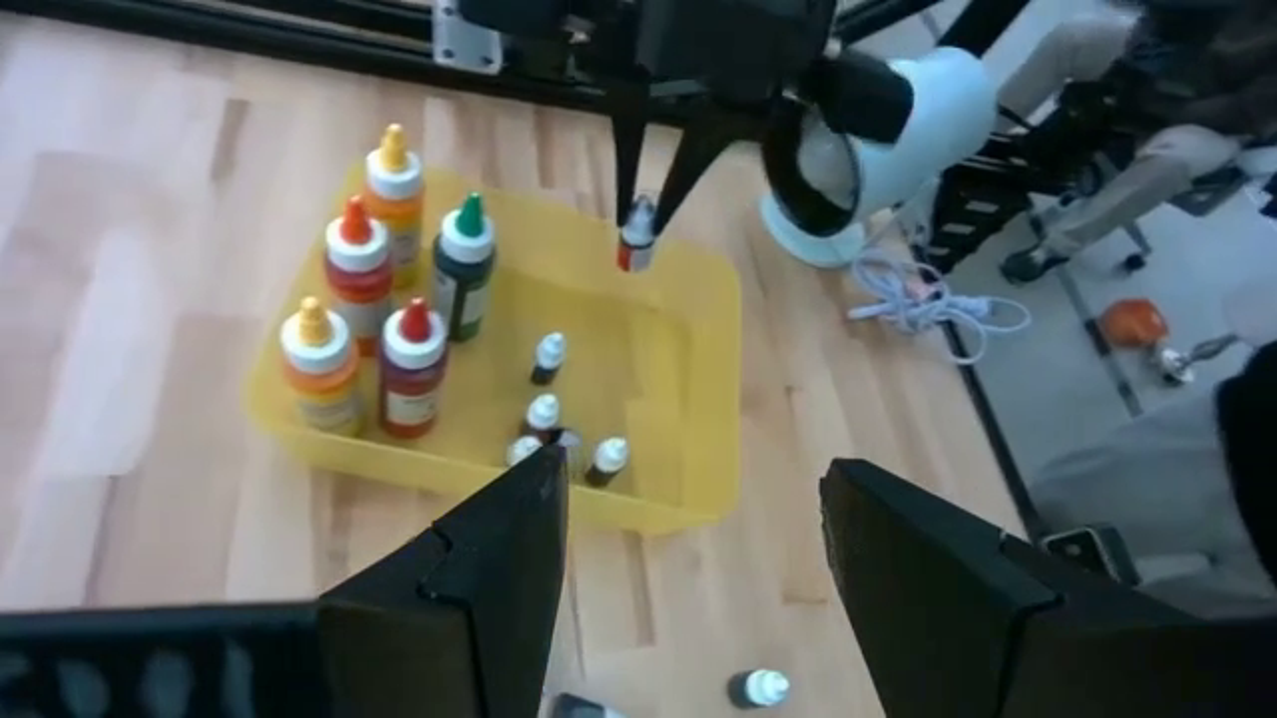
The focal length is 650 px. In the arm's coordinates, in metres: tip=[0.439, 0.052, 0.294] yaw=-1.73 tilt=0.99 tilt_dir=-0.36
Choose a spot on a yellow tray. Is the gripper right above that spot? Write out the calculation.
Yellow tray: at (645, 387)
Spot straight below the gripper: (514, 705)
Gap right in the image ~ 0.067 m
Gap up in the image ~ 0.199 m
Image right, in the arm's axes = (cos(yaw), sin(yaw)) = (cos(-1.73), sin(-1.73)) = (-0.159, -0.987)
Image up, in the arm's axes = (-sin(yaw), cos(yaw)) = (0.987, -0.159)
Move = gap right * image right + gap up * image up = 0.067 * (-0.159, -0.987) + 0.199 * (0.987, -0.159) = (0.186, -0.098) m
Goal = tip + move = (0.439, 0.052) + (0.186, -0.098) = (0.625, -0.046) m
Length of the move = sqrt(0.186**2 + (-0.098)**2) = 0.210 m
Lined up (within 0.02 m)? 0.210 >= 0.02, so no
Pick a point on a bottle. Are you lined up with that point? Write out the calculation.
Bottle: at (467, 238)
Spot straight below the gripper: (514, 705)
Gap right in the image ~ -0.061 m
Gap up in the image ~ 0.205 m
Image right, in the arm's axes = (cos(yaw), sin(yaw)) = (cos(-1.73), sin(-1.73)) = (-0.159, -0.987)
Image up, in the arm's axes = (-sin(yaw), cos(yaw)) = (0.987, -0.159)
Move = gap right * image right + gap up * image up = -0.061 * (-0.159, -0.987) + 0.205 * (0.987, -0.159) = (0.212, 0.028) m
Goal = tip + move = (0.439, 0.052) + (0.212, 0.028) = (0.651, 0.080) m
Length of the move = sqrt(0.212**2 + 0.028**2) = 0.214 m
Lined up (within 0.02 m)? 0.214 >= 0.02, so no
